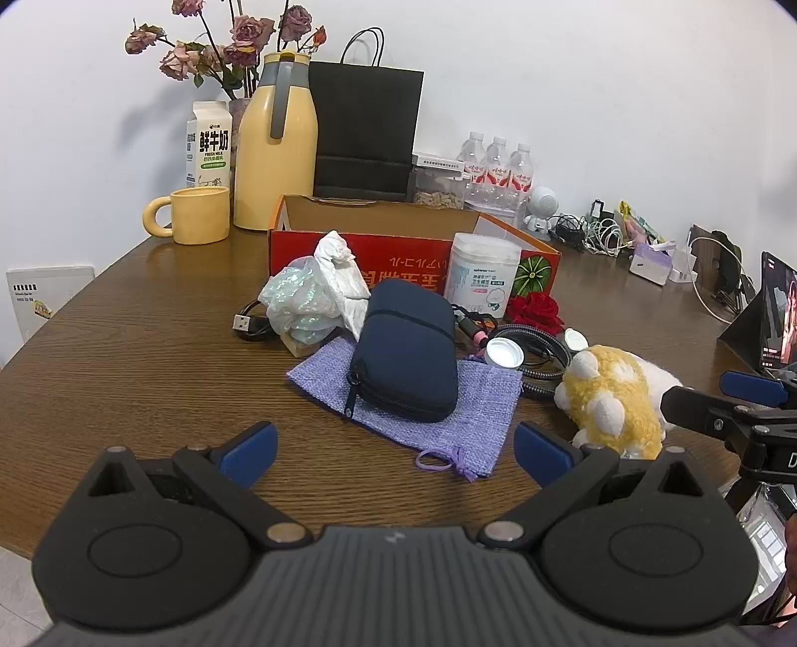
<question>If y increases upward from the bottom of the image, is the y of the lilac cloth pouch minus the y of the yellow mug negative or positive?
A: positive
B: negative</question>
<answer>B</answer>
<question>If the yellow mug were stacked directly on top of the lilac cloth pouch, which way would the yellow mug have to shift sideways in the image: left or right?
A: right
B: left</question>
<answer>A</answer>
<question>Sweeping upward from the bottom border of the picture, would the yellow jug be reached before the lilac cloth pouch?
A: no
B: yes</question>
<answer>A</answer>
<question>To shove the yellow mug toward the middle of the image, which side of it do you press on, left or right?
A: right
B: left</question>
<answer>B</answer>
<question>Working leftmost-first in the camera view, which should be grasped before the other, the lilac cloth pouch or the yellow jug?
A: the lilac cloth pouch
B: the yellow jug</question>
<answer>B</answer>
